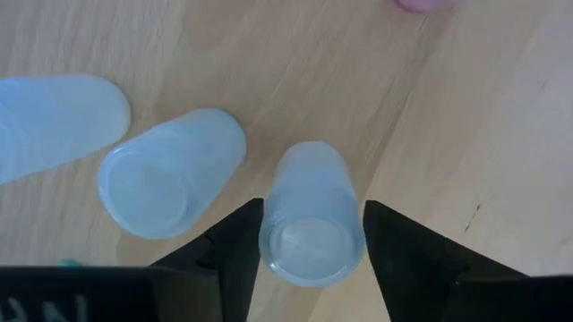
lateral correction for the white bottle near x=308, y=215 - 5 millimeters left
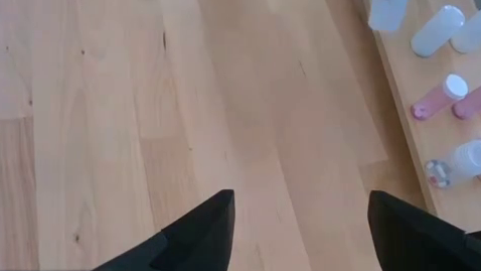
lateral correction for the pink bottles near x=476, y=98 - 220 millimeters right
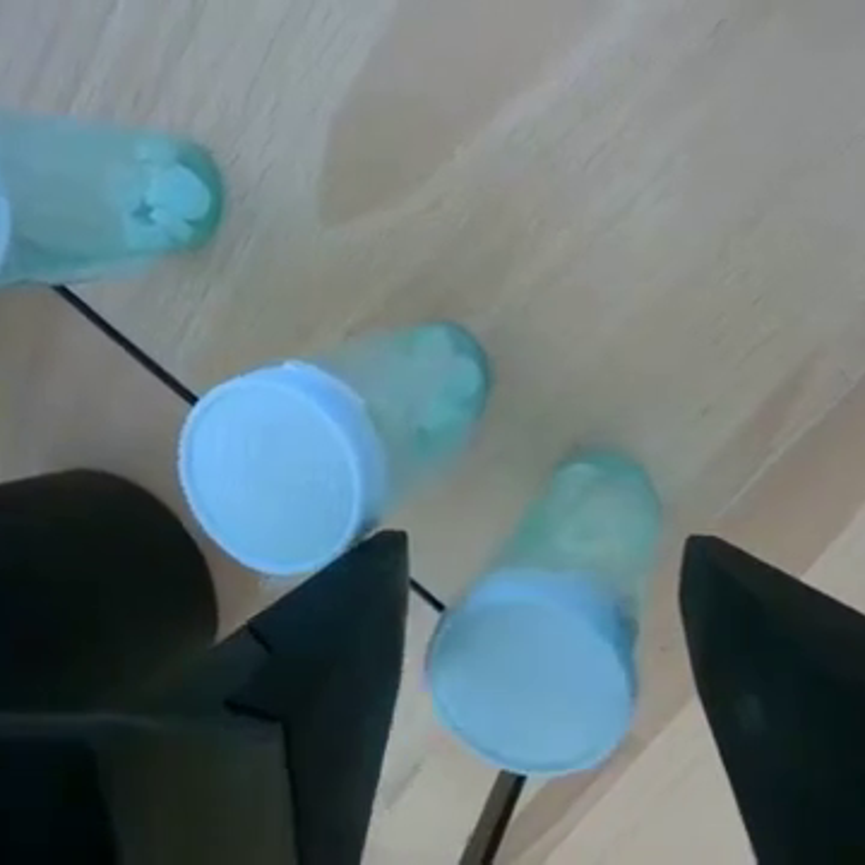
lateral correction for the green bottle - 4 millimeters left
